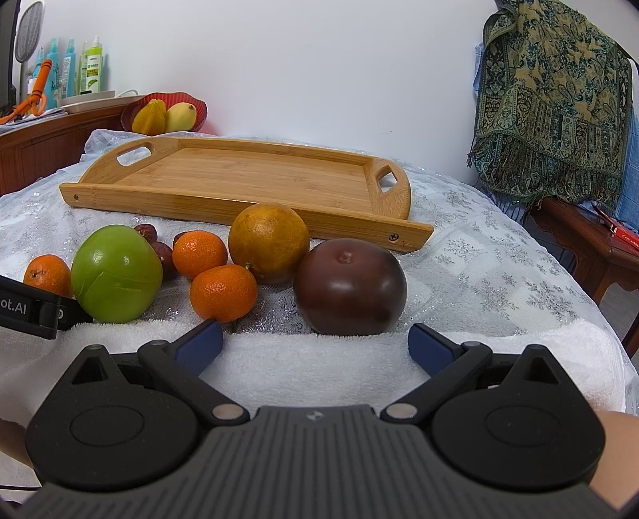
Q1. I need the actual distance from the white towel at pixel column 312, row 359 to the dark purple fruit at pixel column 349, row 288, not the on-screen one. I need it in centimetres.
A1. ~4.1 centimetres.

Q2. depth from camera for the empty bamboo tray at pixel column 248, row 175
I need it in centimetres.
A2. ~34.3 centimetres.

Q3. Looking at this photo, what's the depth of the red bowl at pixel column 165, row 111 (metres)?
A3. ~0.552 metres.

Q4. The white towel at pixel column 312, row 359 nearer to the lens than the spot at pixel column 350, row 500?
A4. No.

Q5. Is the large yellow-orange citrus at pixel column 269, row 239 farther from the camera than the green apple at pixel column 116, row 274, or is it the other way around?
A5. The large yellow-orange citrus.

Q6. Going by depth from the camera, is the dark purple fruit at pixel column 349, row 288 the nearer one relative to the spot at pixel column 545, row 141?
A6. Yes.

